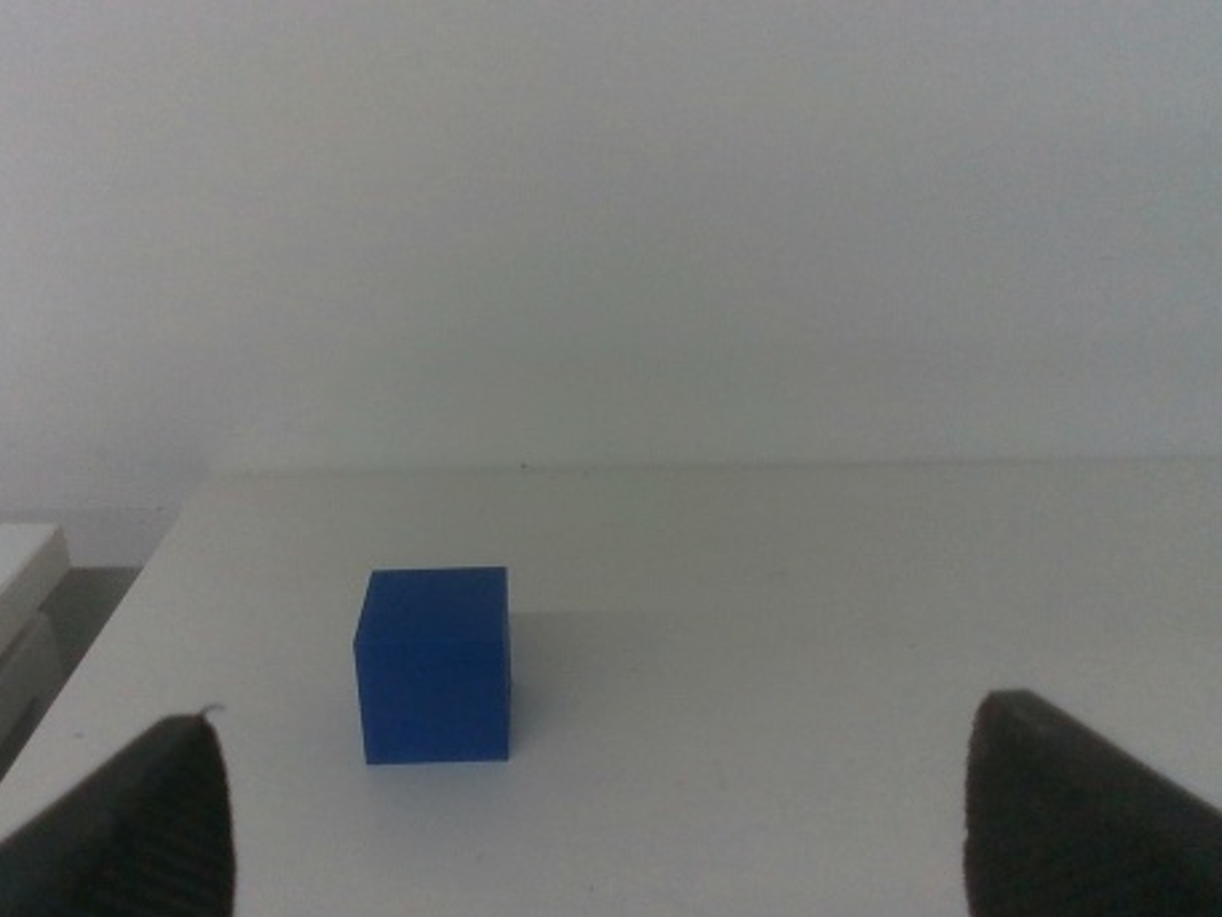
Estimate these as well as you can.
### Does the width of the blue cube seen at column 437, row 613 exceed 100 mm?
no

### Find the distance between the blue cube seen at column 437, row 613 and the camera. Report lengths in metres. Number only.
0.419

